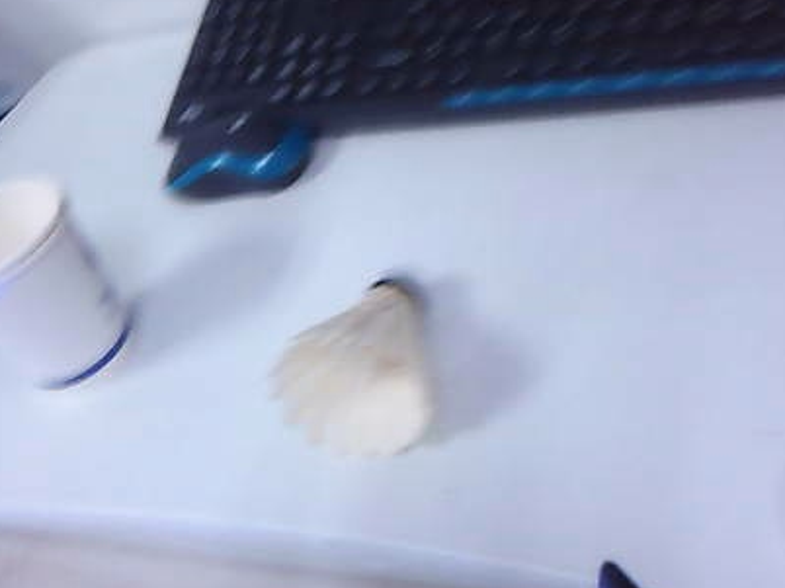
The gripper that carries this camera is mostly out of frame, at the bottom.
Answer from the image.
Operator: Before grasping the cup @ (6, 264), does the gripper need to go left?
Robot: yes
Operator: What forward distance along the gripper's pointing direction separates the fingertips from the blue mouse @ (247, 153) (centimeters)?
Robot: Still 39.1 centimeters.
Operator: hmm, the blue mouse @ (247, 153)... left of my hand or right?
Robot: left
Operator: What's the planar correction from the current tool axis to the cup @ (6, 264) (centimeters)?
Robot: To center the cup @ (6, 264) on the tool axis, the gripper moves 15.1 centimeters to the left and 12.6 centimeters down.
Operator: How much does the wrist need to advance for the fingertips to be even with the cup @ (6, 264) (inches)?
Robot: Still 9.8 inches.
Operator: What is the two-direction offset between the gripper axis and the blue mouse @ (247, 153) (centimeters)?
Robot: Shift 7.1 centimeters to the left and 14.3 centimeters down.
